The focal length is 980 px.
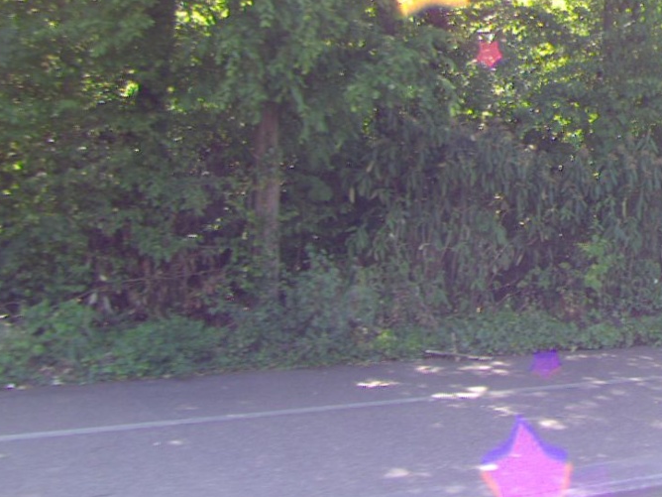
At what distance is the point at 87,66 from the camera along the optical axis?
408 inches

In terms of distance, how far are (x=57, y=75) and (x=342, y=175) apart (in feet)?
10.0

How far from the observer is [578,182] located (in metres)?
11.2

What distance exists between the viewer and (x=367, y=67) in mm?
8233

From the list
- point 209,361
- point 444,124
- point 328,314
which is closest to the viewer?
point 209,361

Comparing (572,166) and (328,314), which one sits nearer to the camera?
(328,314)

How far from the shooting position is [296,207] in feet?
39.6

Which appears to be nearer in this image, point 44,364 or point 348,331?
point 44,364

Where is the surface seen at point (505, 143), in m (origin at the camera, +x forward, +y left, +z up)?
(10.49, -1.92, 1.11)

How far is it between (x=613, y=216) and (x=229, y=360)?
4.43 m

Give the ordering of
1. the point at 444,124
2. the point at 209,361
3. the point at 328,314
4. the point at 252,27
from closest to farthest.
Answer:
the point at 252,27, the point at 209,361, the point at 328,314, the point at 444,124

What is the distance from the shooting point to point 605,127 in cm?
1181

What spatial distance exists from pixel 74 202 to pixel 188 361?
2103mm

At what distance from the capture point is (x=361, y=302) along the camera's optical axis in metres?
9.24

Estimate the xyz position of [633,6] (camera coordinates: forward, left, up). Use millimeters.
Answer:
(12352, -3993, 3083)

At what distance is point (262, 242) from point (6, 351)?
295 cm

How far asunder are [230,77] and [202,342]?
2253 mm

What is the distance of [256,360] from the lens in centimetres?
878

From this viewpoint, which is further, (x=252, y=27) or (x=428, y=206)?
(x=428, y=206)

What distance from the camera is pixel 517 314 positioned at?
9877 millimetres

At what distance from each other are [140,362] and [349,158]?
4203mm

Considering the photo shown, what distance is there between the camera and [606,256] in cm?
1114

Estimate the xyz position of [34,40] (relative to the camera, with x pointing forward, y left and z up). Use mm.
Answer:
(9863, 2743, 1909)
